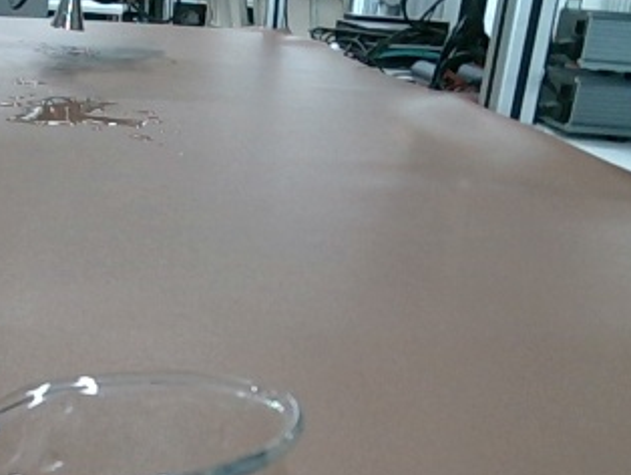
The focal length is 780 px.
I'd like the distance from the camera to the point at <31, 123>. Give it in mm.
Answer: around 589 mm
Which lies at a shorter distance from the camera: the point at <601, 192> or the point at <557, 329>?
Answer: the point at <557, 329>
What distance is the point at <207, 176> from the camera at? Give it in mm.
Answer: around 482 mm
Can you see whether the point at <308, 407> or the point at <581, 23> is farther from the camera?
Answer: the point at <581, 23>
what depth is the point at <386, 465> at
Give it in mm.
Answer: around 210 mm
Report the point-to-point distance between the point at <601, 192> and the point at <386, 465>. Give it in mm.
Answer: around 388 mm
